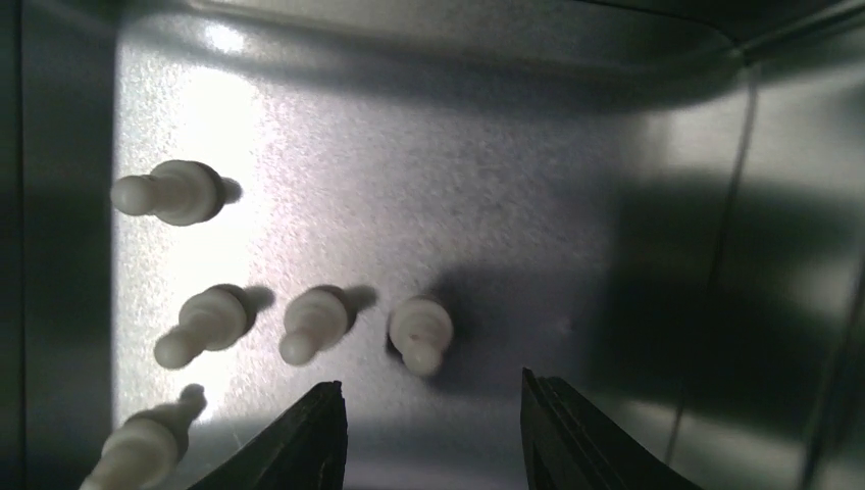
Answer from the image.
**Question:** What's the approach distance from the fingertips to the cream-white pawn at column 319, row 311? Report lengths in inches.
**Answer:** 0.9 in.

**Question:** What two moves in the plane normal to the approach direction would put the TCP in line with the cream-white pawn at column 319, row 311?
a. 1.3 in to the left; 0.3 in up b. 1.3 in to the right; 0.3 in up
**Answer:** a

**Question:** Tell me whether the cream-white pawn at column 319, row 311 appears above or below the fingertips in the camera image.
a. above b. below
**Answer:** a

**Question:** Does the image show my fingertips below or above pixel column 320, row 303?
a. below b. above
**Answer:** a

